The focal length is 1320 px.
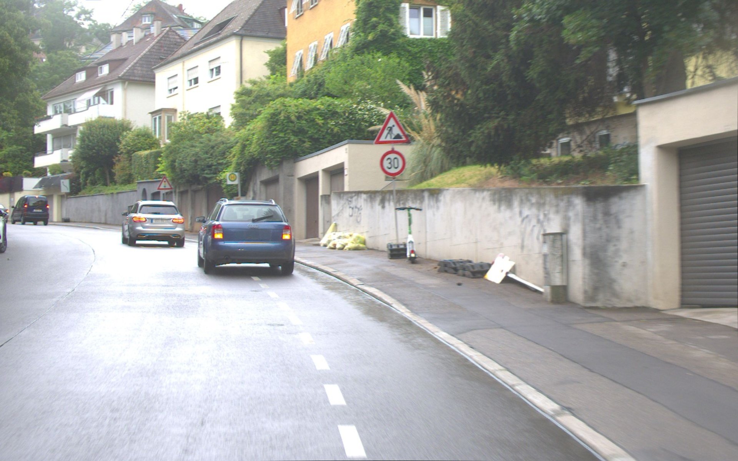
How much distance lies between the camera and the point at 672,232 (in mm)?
16989

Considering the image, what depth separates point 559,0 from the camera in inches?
788

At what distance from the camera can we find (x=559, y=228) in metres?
19.0

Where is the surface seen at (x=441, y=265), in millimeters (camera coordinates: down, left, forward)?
(768, -1453, 25737)

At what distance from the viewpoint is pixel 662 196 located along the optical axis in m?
17.1

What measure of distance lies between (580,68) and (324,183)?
77.0ft

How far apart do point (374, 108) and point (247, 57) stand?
3247cm

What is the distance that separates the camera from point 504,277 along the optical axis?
21462mm

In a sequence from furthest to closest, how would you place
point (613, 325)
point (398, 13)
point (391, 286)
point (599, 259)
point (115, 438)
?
point (398, 13) > point (391, 286) > point (599, 259) > point (613, 325) > point (115, 438)

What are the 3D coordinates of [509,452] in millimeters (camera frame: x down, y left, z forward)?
(1377, -876, 8049)

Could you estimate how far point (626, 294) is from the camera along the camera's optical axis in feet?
56.3

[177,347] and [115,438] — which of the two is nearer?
[115,438]

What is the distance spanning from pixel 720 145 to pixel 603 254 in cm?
205

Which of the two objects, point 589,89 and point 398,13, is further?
point 398,13

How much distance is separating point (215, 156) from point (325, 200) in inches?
498

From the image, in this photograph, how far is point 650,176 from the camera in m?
20.2

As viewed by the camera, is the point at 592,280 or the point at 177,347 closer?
the point at 177,347

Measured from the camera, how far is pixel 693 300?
16.9 metres

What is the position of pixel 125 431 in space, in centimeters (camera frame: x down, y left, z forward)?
(134, 159, 868)

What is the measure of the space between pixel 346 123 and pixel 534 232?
89.5ft

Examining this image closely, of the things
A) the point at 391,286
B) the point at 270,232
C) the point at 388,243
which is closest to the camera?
the point at 391,286

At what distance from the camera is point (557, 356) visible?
500 inches

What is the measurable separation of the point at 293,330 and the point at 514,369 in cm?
420
